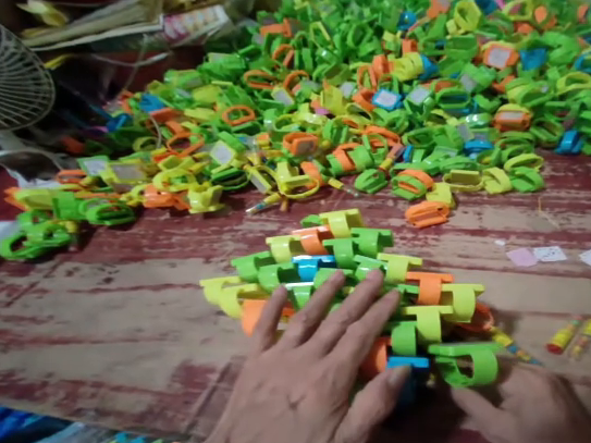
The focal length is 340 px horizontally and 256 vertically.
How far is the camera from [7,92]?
25.81 inches

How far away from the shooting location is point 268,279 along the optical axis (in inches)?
10.68

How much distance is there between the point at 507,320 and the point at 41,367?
47.2 centimetres

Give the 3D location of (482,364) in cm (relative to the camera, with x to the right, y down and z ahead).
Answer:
(10.3, 10.7, 16.2)

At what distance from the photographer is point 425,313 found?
0.205 m

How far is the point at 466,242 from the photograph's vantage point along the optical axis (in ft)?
1.273

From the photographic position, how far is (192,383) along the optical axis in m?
0.334

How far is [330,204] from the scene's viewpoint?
0.531 metres

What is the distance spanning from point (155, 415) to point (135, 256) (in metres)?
0.274

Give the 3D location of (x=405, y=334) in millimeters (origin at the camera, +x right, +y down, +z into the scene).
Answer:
(67, 93, 195)

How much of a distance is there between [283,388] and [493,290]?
0.257 meters

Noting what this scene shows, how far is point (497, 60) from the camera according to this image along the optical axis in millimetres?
535

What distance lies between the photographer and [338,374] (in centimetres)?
16.8

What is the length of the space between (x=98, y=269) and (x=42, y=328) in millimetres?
105

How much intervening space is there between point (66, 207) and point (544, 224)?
65.1 cm

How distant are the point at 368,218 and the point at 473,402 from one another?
0.329m

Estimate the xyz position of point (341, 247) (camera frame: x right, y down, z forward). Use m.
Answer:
(0.038, 0.028, 0.275)

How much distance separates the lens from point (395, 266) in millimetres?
247
